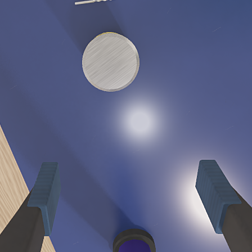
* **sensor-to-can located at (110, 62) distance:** 34.5 cm.
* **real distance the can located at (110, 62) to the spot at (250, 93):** 27.7 cm.
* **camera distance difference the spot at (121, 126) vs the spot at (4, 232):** 39.9 cm.
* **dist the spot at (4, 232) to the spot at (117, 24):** 39.6 cm.
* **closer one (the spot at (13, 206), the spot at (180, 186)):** The spot at (180, 186).
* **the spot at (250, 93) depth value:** 49.0 cm.
